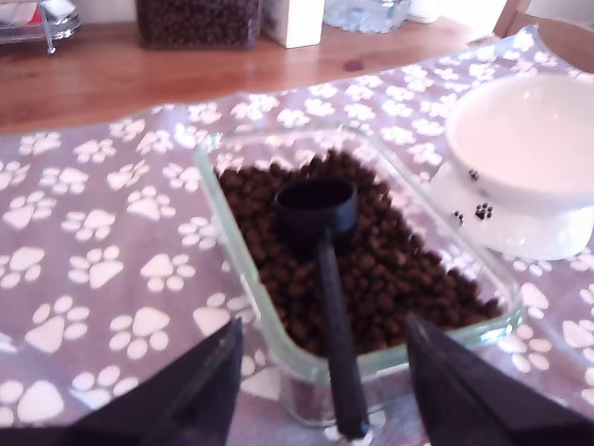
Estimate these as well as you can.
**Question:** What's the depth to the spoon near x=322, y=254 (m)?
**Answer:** 0.227 m

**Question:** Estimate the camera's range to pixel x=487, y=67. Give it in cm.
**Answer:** 62.1 cm

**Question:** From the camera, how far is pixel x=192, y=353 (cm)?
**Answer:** 10.9 cm

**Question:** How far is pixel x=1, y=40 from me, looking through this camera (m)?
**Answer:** 0.500 m

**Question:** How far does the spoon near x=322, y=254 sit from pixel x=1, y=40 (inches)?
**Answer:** 18.1 in

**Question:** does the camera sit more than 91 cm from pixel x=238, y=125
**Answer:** no

